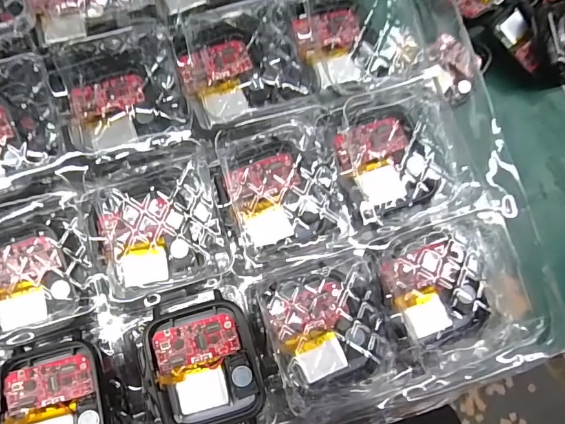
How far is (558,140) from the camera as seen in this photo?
279mm

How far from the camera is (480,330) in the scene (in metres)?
0.164

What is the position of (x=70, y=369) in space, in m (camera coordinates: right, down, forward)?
(-0.076, 0.057, 0.144)

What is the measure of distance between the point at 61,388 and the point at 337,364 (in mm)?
101

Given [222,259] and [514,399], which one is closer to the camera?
[222,259]

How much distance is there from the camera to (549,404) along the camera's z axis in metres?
0.973

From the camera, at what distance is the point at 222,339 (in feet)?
0.498

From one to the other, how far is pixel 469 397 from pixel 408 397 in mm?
936

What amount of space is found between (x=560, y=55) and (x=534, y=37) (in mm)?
19

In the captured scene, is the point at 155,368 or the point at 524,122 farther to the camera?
the point at 524,122

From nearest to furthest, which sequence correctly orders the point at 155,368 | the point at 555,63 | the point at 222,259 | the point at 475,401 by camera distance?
1. the point at 155,368
2. the point at 222,259
3. the point at 555,63
4. the point at 475,401

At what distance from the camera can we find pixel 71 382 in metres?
0.143

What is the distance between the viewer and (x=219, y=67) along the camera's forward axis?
191 mm

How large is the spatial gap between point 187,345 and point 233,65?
11.8 centimetres

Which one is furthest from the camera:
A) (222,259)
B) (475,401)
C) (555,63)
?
(475,401)

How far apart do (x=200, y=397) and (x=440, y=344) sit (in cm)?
9.1

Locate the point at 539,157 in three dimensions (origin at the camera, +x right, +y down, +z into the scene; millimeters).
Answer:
(153, -30, 277)

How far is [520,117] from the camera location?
283 mm

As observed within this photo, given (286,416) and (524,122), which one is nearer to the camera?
(286,416)

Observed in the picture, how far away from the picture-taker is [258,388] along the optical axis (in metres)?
0.147

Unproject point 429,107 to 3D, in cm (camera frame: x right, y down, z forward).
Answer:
(5.8, -4.0, 18.5)

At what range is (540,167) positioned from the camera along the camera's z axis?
0.906ft
